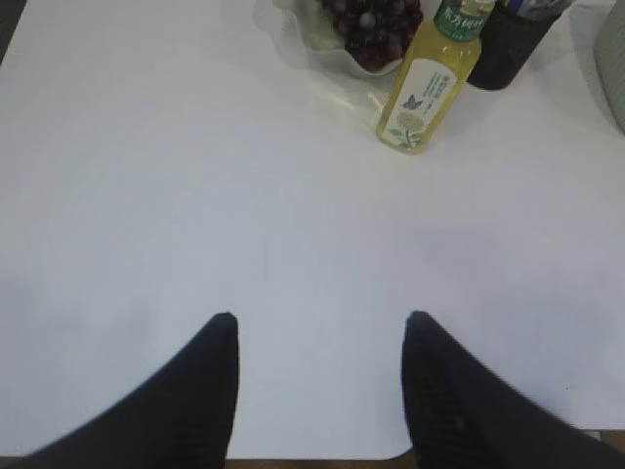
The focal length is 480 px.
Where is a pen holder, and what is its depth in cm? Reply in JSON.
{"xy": [511, 36], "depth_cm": 52.9}
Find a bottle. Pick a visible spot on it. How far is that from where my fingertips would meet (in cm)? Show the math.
Where the fingertips would meet: at (321, 345), depth ~ 12.0 cm
Bottle: at (441, 58), depth ~ 41.6 cm
Forward = object depth - fingertip depth = 41.6 - 12.0 = 29.6 cm
Right of the fingertips ~ 10.9 cm
Down from the fingertips ~ -17.0 cm
Straight-line distance = sqrt(forward**2 + right**2 + down**2) = sqrt(29.6**2 + 10.9**2 + (-17.0)**2) = 35.8 cm
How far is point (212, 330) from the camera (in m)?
0.106
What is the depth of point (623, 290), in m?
0.483
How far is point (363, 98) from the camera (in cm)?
55.3
